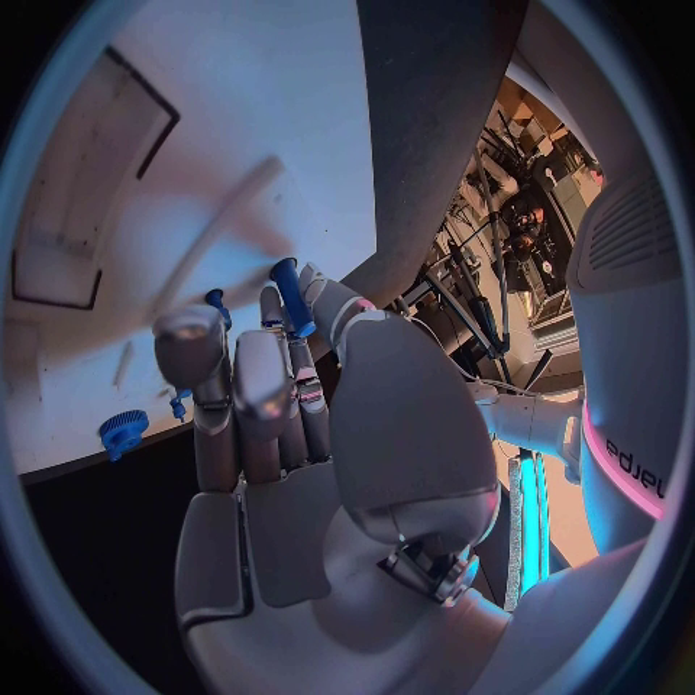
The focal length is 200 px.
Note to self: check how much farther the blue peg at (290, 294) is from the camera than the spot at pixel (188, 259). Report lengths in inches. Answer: 1.7in.
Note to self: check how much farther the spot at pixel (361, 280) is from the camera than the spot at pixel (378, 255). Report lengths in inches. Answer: 1.4in.
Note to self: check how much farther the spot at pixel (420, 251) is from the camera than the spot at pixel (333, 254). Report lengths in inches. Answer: 6.9in.
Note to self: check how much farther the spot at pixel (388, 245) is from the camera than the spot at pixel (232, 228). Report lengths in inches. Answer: 6.1in.
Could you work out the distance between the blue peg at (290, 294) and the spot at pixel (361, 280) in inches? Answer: 7.0in.
